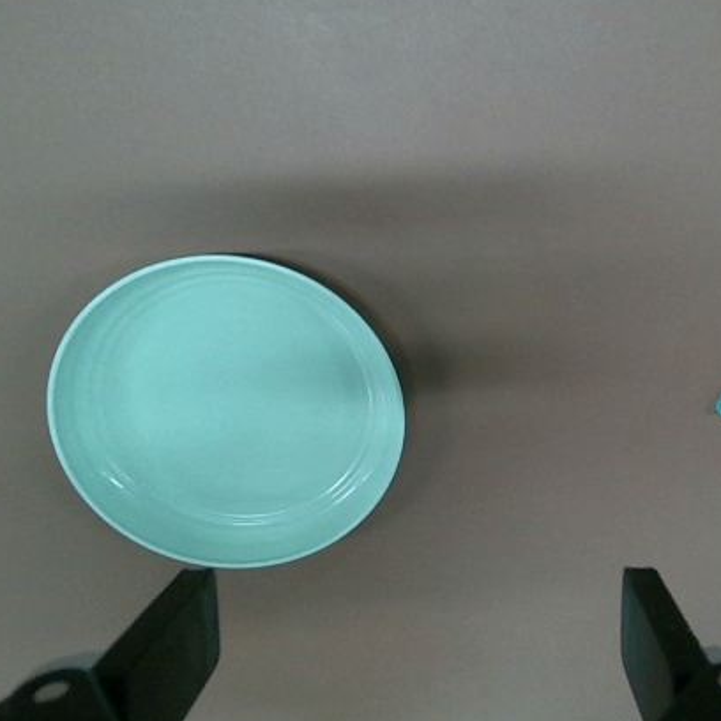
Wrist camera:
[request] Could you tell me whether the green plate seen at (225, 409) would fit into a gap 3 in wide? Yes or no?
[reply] no
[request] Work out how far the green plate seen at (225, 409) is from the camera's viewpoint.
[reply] about 41.0 cm
